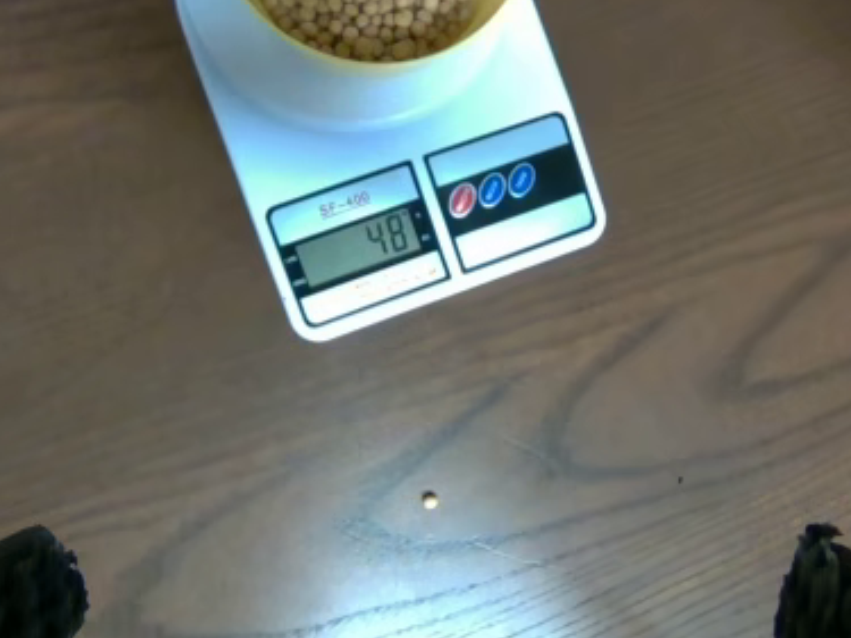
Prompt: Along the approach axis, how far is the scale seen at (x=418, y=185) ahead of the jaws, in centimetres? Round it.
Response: 25

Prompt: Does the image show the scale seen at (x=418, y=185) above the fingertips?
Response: yes

